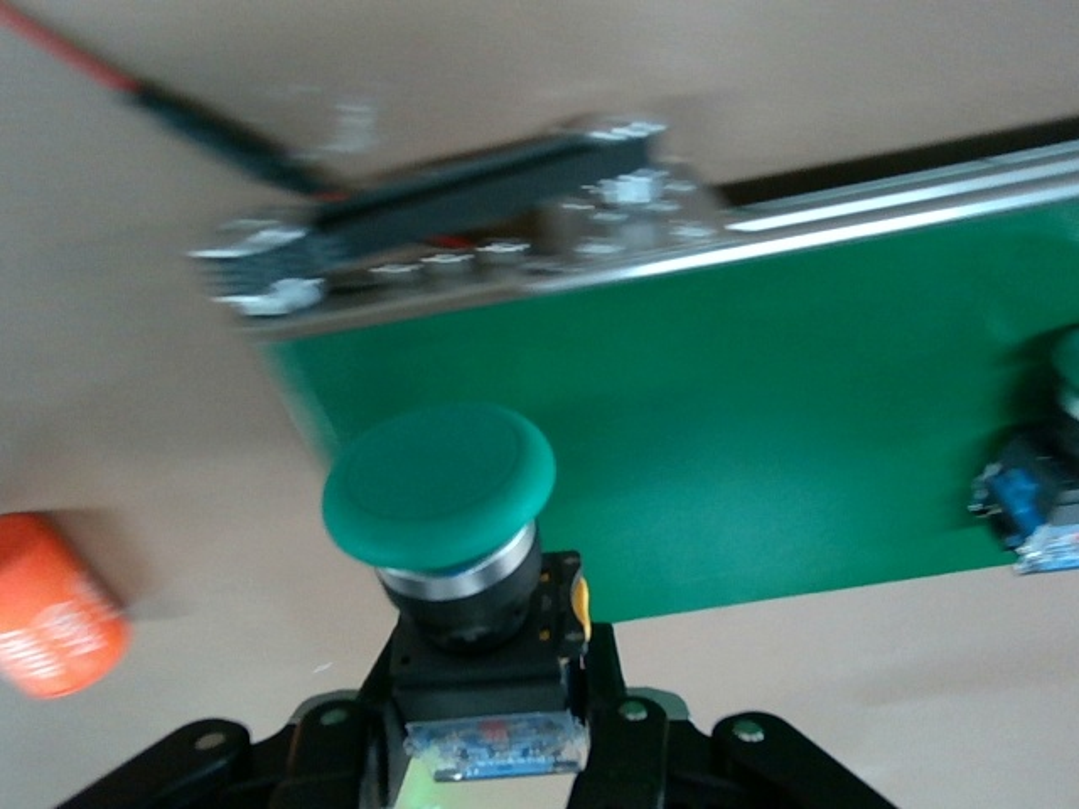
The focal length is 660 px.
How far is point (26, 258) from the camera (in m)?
0.227
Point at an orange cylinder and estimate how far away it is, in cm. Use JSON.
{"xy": [64, 632], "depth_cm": 29.6}
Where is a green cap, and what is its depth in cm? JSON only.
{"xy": [435, 487], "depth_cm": 11.3}
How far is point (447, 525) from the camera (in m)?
0.107
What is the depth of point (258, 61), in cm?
19.3
